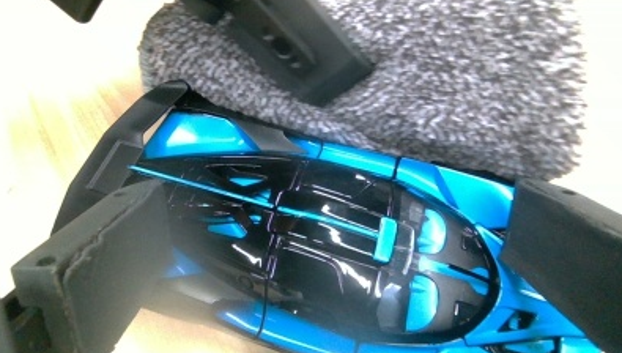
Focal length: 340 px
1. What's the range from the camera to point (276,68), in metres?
0.098
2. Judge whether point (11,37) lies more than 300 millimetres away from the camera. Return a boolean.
false
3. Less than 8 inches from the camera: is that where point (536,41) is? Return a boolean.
true
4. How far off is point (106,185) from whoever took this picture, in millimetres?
90
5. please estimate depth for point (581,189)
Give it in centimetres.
12.6
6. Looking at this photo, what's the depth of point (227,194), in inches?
3.5
